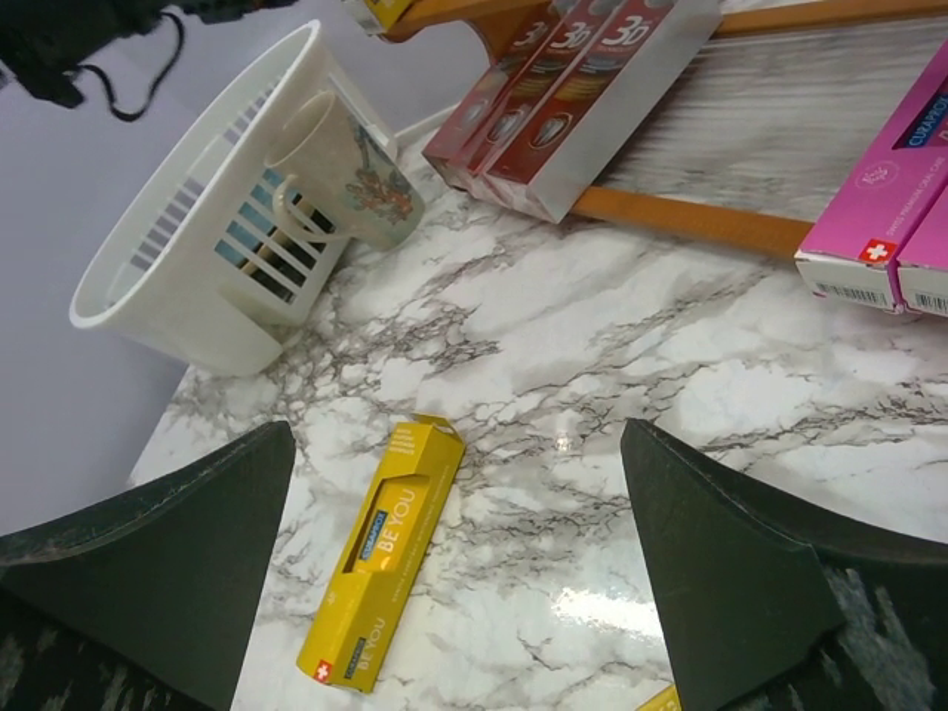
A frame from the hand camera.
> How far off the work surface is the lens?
~0.274 metres
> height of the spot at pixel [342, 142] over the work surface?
~0.112 metres
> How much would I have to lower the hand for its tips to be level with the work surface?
~0.173 metres
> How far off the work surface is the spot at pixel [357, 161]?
~0.091 metres
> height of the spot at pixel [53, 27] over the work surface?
~0.298 metres
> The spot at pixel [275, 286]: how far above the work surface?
~0.053 metres
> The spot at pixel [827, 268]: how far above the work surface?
~0.052 metres
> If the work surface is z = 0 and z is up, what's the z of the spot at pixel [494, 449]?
~0.000 metres
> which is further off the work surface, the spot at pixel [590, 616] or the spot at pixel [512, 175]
The spot at pixel [512, 175]
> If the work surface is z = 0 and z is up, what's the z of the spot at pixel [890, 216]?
~0.059 metres
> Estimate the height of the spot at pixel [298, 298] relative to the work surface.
~0.028 metres
